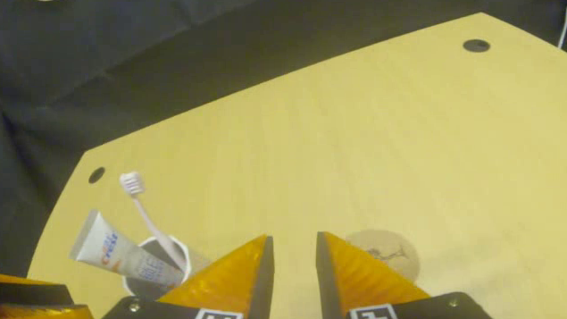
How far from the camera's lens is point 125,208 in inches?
18.43

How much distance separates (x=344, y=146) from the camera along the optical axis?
1.239 feet

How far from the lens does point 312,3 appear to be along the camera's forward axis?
1.668 feet

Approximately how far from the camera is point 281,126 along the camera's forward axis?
0.47 meters

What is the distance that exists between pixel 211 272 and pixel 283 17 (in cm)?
56.8

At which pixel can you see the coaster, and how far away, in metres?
(385, 251), 0.244 metres

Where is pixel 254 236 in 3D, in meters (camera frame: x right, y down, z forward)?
(-0.031, 0.095, 0.310)

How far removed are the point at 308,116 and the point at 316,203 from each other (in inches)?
7.73

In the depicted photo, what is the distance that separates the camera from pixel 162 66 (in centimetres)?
63.2

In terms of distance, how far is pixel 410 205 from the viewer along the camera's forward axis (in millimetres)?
274

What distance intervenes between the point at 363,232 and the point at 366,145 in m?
0.14

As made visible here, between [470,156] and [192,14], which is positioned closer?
[470,156]

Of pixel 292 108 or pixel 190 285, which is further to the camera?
pixel 292 108

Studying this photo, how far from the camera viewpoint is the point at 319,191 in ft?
1.09

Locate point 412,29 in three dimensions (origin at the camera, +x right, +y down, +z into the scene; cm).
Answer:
(29.4, -32.7, 56.1)

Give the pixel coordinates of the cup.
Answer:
(158,265)

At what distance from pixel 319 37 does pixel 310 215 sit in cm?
44.8

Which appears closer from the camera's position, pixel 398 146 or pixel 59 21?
pixel 398 146

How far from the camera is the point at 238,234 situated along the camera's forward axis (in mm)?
320
